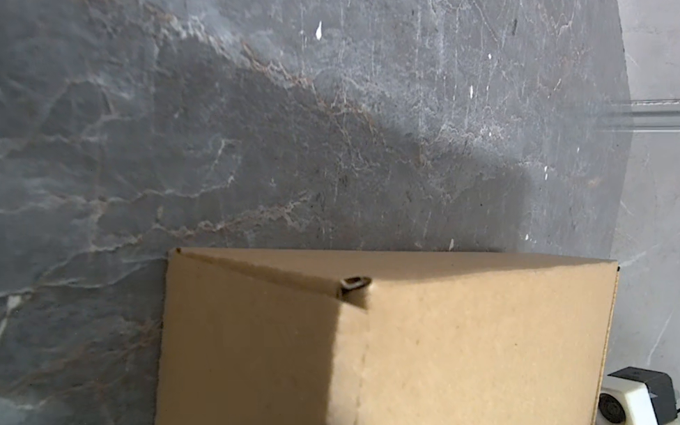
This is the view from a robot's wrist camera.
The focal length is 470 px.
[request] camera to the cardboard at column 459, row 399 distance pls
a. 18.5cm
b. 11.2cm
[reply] b
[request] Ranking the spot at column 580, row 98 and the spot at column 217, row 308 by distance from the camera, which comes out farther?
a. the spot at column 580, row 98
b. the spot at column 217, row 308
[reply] a
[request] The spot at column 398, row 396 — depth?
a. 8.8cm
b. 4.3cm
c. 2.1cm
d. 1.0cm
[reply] a
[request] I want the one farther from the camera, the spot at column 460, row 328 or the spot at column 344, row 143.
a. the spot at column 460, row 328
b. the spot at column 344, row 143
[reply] b
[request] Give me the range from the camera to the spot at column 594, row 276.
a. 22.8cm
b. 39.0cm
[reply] a
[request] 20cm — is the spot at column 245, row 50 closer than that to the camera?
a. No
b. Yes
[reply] b
